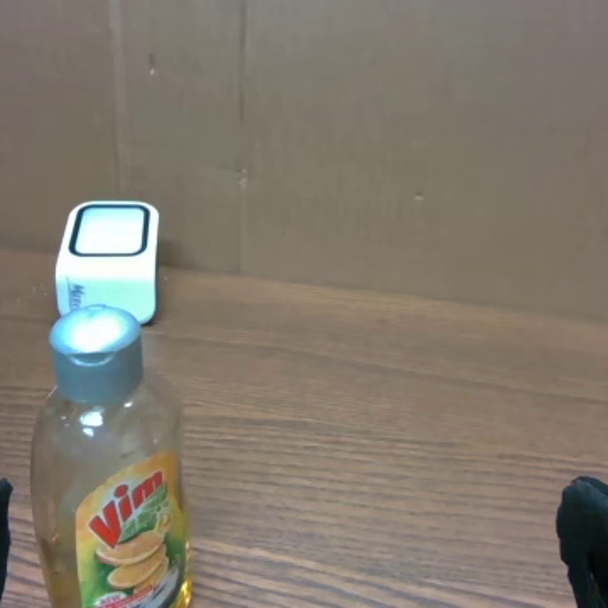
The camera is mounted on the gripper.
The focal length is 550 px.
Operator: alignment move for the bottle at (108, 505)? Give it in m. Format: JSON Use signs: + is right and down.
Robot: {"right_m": -0.072, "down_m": 0.084}
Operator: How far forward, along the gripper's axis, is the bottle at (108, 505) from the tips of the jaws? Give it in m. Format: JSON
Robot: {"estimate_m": 0.083}
